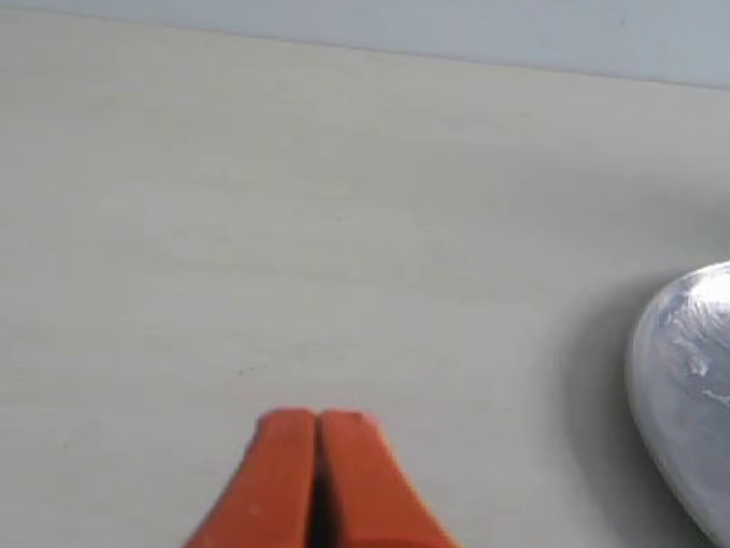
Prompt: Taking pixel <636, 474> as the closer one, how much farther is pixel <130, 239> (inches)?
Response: 3.0

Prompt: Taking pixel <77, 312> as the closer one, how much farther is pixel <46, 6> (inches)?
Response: 9.6

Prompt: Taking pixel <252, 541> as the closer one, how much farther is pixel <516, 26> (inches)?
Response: 22.7

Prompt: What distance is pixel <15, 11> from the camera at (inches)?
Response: 25.0

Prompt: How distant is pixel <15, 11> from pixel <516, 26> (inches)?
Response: 14.4

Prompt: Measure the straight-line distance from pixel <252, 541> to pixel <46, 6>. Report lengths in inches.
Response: 24.8

